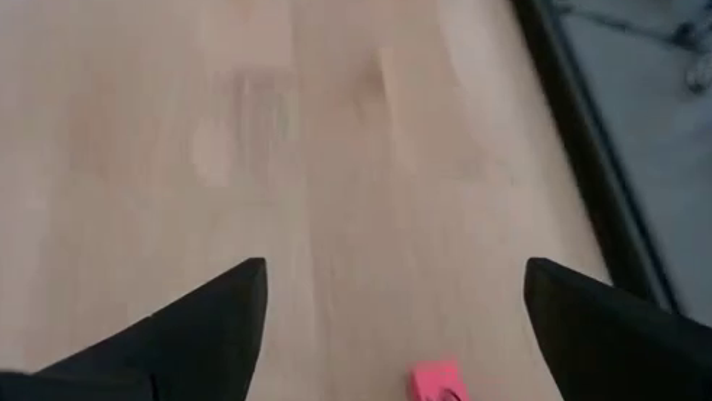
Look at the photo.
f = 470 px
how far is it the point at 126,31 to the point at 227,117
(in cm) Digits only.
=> 5.8
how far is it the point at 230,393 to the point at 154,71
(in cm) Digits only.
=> 15.6
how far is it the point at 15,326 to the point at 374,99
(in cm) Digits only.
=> 17.3
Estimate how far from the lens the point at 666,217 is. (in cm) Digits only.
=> 172.6
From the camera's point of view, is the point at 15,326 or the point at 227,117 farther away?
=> point at 227,117
